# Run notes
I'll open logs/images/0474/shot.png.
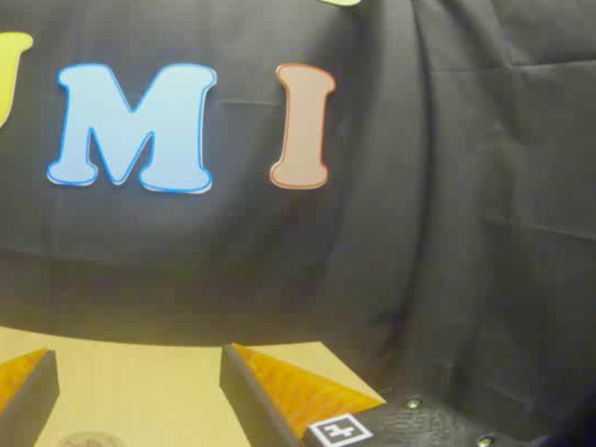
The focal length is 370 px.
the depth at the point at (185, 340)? 75.9 cm.
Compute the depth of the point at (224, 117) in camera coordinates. 72.5 cm.
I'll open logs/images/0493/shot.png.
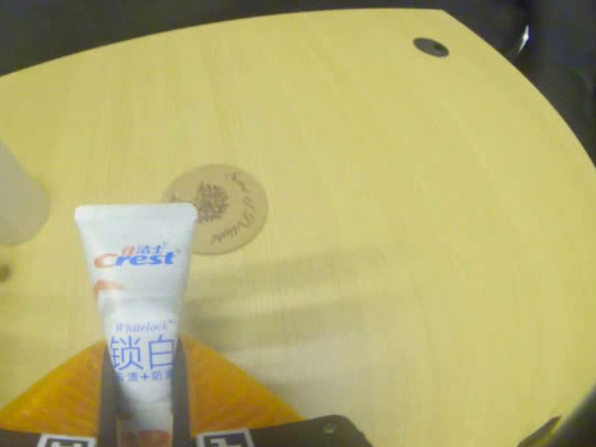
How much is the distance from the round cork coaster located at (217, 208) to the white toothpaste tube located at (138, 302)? 19.9 cm.
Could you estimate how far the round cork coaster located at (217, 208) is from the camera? 30.3 cm.
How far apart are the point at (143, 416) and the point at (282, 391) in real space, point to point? 13.7 cm.
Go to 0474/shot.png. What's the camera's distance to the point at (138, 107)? 65.9 cm.
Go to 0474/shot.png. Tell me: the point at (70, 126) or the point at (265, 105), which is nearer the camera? The point at (70, 126).
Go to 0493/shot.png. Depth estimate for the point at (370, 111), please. 38.5 cm.
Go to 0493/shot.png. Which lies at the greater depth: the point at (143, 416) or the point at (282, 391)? The point at (282, 391).
